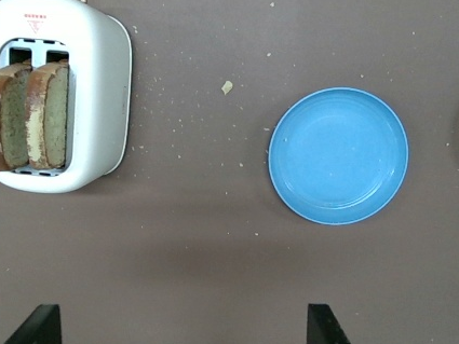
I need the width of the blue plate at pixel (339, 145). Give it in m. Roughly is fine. 0.20
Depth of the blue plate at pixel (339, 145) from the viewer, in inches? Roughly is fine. 24
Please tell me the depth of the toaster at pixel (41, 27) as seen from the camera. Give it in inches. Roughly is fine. 18
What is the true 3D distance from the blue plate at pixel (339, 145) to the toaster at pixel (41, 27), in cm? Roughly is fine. 42
